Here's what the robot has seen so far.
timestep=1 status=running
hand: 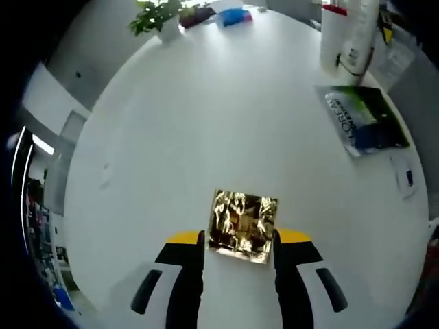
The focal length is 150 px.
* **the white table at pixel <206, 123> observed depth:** 0.180 m
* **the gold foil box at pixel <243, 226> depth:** 0.128 m
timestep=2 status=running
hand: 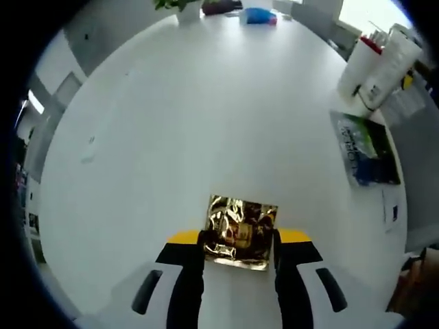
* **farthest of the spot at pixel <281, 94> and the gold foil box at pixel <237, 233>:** the spot at pixel <281, 94>
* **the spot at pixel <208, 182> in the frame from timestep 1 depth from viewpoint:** 0.152 m
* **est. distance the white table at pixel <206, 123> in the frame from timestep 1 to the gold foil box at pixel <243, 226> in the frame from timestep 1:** 0.131 m
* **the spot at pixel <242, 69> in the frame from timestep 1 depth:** 0.208 m
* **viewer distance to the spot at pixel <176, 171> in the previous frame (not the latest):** 0.166 m
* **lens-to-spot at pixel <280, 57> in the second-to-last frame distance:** 0.203 m
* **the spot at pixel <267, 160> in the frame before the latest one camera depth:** 0.145 m
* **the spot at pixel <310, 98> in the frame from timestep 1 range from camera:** 0.158 m
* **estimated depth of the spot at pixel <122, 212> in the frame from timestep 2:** 0.128 m
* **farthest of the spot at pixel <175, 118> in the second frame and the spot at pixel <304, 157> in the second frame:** the spot at pixel <175, 118> in the second frame
